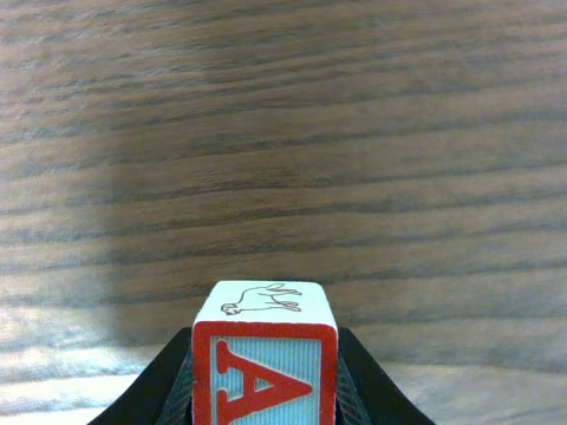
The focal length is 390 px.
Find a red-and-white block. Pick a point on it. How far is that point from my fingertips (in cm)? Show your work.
Where the fingertips would meet: pixel (256, 349), depth ≈ 9.5 cm
Red-and-white block: pixel (264, 331), depth ≈ 7.6 cm
Ahead = object depth − fingertip depth = 7.6 − 9.5 = -1.9 cm
Right of the fingertips ≈ 0.2 cm
Down from the fingertips ≈ -1.0 cm
Distance = √(ahead² + right² + down²) = √((-1.9)² + 0.2² + (-1.0)²) = 2.2 cm
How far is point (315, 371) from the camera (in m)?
0.076
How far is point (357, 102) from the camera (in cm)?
10.4
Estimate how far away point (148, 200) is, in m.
0.106
